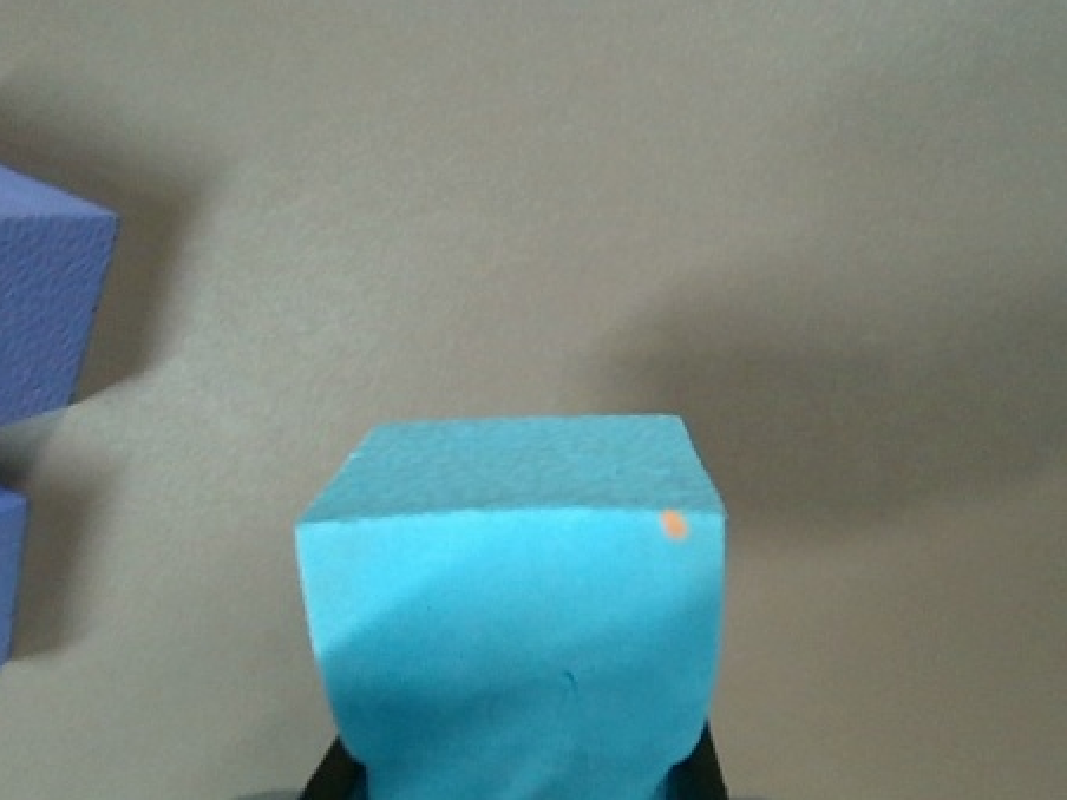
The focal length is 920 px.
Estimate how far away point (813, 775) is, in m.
0.270
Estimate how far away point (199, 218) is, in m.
0.249
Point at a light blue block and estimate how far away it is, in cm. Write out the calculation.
Location: (513, 579)
Opposite edges: (323, 667), (717, 655)
Span in pixels = √((717 - 323)² + (667 - 655)²) = 394 px
Physical span ≈ 5.5 cm
Distance = focal length · physical span / span in pixels = 920 · 5.5 / 394 = 12.8 cm
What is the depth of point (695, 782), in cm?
13.1
